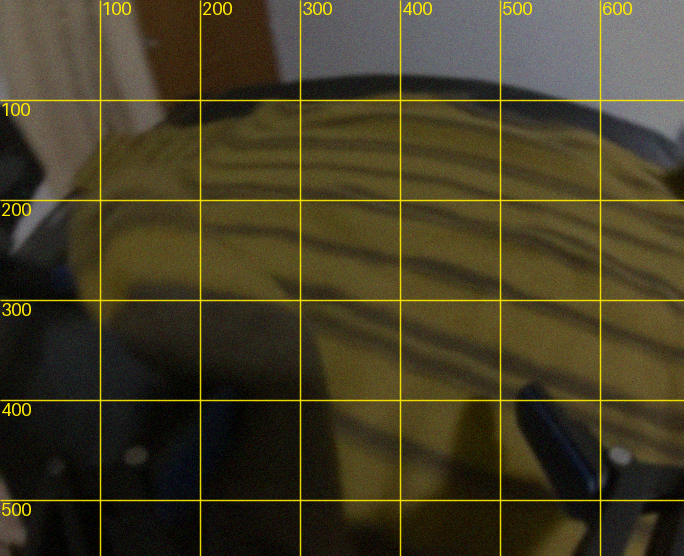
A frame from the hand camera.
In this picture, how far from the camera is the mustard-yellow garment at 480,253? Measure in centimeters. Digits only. 20.2
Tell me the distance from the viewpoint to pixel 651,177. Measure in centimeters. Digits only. 23.0
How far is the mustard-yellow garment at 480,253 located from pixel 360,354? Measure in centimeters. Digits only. 10.2
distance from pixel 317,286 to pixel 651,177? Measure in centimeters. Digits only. 36.0
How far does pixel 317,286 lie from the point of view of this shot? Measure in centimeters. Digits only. 20.5
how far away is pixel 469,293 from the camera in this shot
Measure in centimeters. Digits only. 18.3
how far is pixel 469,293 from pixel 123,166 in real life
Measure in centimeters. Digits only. 50.6
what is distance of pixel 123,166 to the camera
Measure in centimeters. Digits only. 41.5
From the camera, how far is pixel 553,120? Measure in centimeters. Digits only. 34.0
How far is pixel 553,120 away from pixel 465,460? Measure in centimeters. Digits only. 42.2
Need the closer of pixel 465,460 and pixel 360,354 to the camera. pixel 465,460
